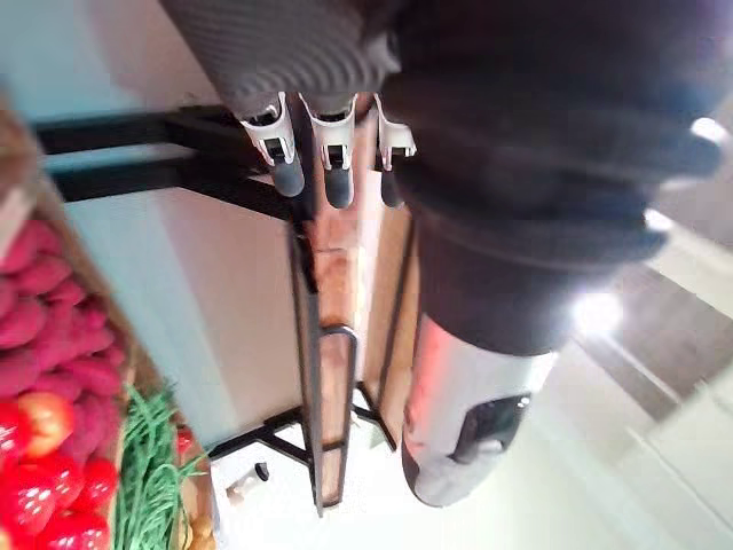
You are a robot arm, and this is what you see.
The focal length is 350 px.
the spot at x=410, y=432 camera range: 10 cm.
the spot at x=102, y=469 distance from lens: 42 cm.
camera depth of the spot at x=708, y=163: 5 cm.
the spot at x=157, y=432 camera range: 57 cm.
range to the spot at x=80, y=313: 44 cm.
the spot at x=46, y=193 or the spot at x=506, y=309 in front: The spot at x=506, y=309.
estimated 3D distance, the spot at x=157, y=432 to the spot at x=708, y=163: 71 cm.
